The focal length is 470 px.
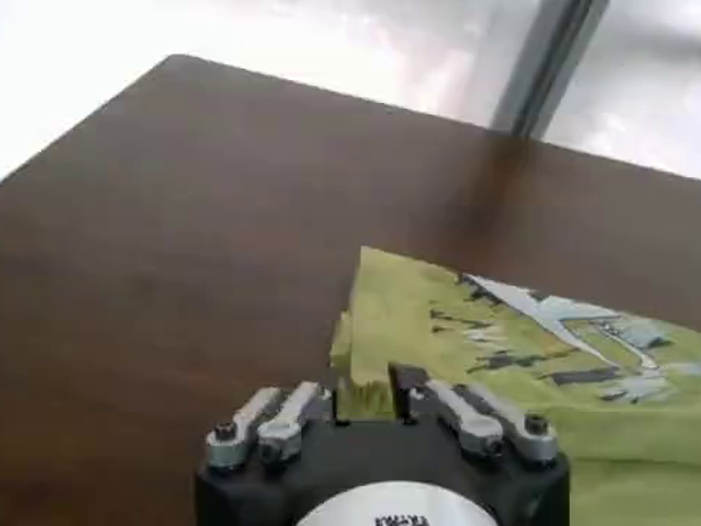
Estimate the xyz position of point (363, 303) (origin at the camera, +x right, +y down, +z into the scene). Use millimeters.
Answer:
(9, 28, 327)

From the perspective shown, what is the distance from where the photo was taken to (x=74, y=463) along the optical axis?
0.716 feet

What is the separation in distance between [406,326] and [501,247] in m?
0.16

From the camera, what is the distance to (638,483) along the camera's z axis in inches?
9.60

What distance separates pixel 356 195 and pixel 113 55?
59.6 centimetres

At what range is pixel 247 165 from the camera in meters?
0.45

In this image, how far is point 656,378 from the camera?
319 mm

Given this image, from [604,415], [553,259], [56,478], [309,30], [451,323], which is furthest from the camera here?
[309,30]

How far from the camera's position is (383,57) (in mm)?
771

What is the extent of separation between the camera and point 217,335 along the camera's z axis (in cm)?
29.2

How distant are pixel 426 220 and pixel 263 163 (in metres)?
0.17

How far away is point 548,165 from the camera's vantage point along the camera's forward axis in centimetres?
58.7

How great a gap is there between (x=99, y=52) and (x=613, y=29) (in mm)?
836

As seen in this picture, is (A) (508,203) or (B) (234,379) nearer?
(B) (234,379)

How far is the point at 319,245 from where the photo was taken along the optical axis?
1.248ft

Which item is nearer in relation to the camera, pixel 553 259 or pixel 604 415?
pixel 604 415

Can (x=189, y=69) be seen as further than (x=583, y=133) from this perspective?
No

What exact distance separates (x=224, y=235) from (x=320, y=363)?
0.456 ft

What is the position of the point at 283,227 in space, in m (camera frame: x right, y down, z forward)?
(-0.055, -0.029, 0.388)

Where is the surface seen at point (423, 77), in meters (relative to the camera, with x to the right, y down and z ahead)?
(0.122, -0.310, 0.789)

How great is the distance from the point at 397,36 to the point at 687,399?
64.8 cm

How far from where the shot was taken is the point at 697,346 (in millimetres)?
352

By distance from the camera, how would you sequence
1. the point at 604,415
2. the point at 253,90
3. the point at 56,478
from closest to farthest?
the point at 56,478, the point at 604,415, the point at 253,90
